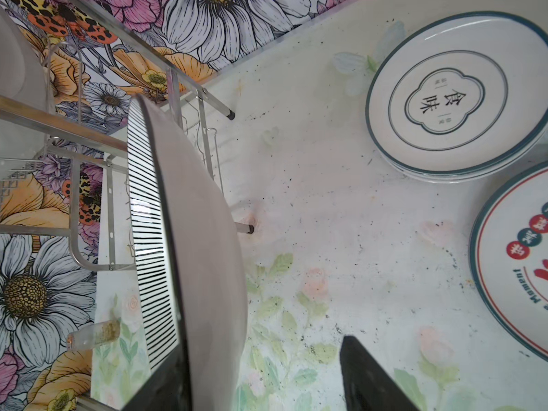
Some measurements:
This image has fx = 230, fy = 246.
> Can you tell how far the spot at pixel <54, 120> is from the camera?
19.4 centimeters.
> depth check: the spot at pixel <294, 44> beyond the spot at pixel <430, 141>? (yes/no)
Yes.
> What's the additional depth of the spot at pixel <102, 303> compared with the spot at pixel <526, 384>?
37.1 centimeters.
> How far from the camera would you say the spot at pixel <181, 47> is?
48.9 centimeters.
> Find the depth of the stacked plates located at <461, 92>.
28.9 centimeters.
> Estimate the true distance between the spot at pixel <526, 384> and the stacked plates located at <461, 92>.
30.9 centimeters.
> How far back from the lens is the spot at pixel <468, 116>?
28.3 centimeters.
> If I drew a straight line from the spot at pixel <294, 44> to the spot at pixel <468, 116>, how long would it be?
30.8 centimeters.
